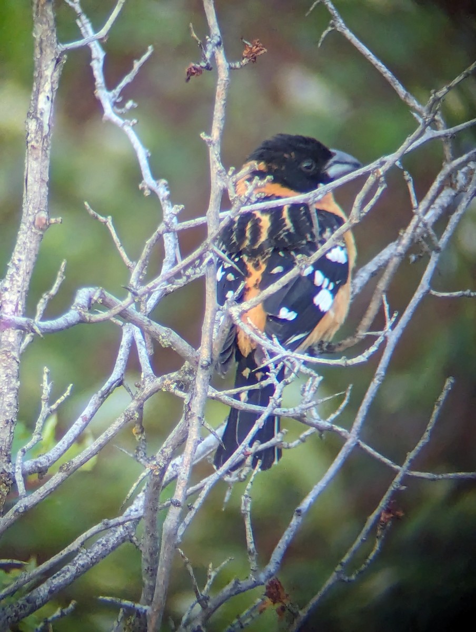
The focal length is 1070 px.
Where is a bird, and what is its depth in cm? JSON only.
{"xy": [269, 262], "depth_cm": 51.7}
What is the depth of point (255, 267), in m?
0.517
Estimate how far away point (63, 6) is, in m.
0.444
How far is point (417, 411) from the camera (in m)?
0.456
